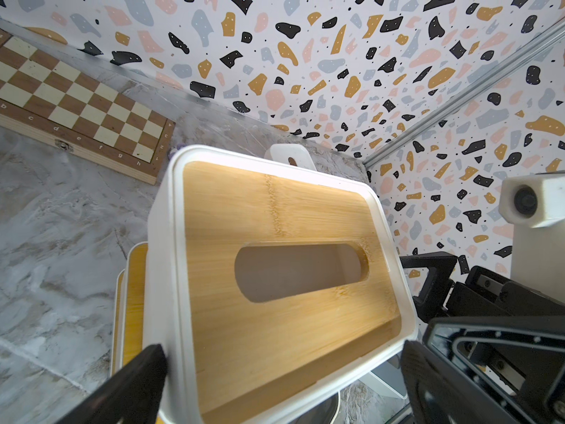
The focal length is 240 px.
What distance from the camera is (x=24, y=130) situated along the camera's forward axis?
0.323 meters

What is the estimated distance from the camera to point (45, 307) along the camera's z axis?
282 millimetres

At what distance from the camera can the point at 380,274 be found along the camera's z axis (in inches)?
7.22

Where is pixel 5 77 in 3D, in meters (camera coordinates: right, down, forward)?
(-0.358, -0.164, 0.321)

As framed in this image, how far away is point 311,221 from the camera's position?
165 mm

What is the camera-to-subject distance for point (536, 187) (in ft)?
0.490

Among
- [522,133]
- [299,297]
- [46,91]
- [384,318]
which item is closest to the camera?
[299,297]

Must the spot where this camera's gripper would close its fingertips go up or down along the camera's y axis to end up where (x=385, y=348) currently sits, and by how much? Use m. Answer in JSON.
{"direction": "down", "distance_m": 0.029}

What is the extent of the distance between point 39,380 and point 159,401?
29.7 centimetres

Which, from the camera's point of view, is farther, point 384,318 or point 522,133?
point 522,133

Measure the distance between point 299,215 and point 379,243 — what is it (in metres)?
0.083

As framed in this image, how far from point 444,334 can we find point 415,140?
87.4 cm

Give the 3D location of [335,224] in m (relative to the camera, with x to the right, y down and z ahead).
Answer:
(0.040, 0.009, 0.178)

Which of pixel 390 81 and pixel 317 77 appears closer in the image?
pixel 317 77

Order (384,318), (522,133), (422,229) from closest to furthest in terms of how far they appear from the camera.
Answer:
(384,318)
(522,133)
(422,229)

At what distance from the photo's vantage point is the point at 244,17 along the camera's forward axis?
1.470 feet

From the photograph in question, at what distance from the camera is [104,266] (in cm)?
33.0

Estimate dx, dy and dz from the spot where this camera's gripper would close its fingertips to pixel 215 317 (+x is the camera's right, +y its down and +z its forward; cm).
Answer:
(-3.1, -1.0, 1.0)

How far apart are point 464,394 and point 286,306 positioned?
81 millimetres

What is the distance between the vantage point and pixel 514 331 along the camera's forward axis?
11.6 cm

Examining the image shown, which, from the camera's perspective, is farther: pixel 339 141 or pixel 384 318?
pixel 339 141

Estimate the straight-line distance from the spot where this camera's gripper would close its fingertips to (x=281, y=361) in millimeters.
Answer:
25

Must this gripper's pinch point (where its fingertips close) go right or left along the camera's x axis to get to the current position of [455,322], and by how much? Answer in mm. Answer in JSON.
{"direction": "right", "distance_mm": 89}

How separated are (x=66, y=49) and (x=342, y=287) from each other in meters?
0.581

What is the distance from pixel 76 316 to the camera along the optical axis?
0.295 m

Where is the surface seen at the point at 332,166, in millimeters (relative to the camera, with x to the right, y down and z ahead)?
(167, -139, 793)

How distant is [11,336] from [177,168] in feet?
1.053
